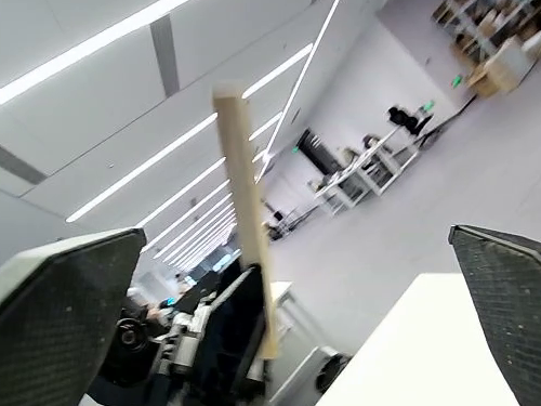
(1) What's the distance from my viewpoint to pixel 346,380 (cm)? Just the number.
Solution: 69.9
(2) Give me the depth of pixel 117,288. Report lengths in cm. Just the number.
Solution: 8.4
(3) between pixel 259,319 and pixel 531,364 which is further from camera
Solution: pixel 259,319
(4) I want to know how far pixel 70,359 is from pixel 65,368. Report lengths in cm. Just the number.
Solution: 0.2
